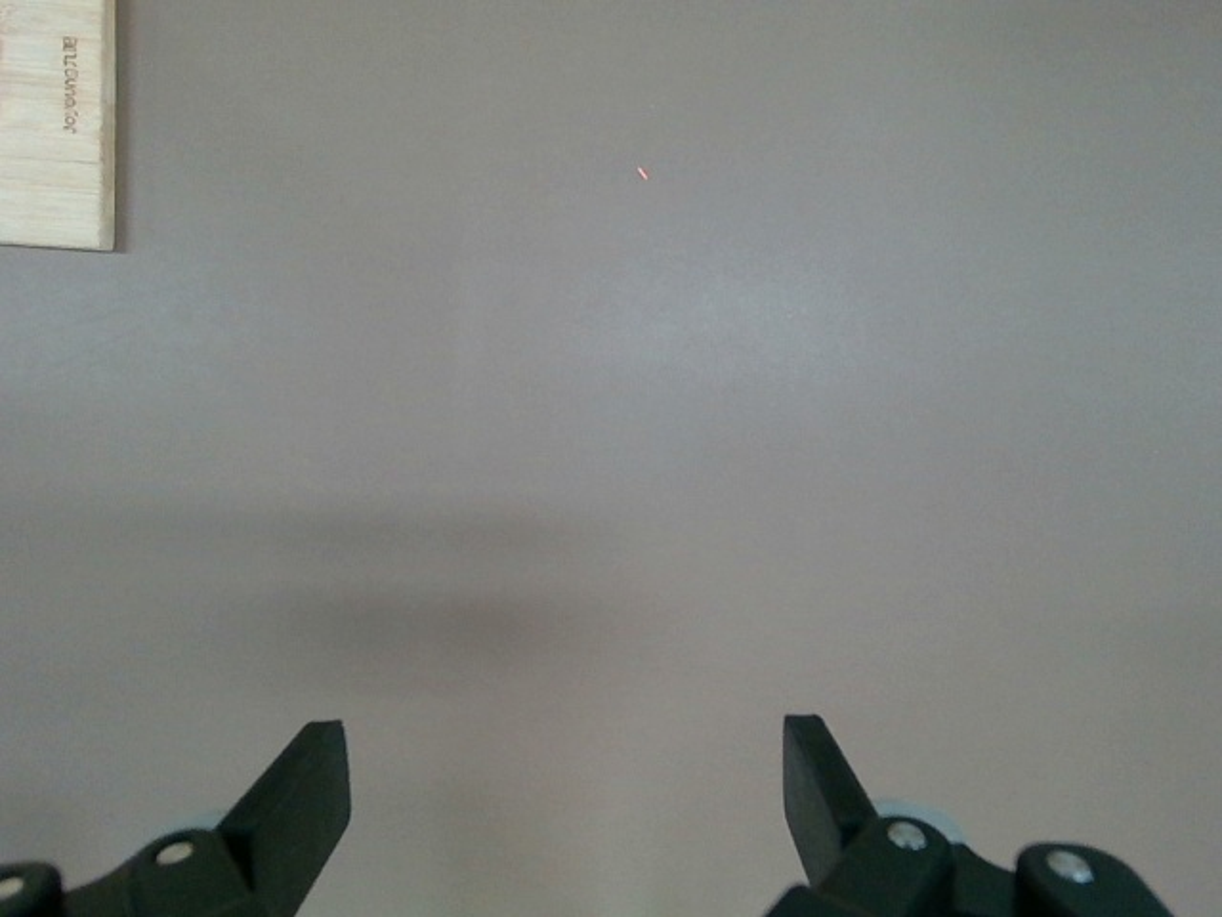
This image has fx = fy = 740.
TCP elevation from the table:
44.3 cm.
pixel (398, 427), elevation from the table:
0.0 cm.
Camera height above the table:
60.1 cm.
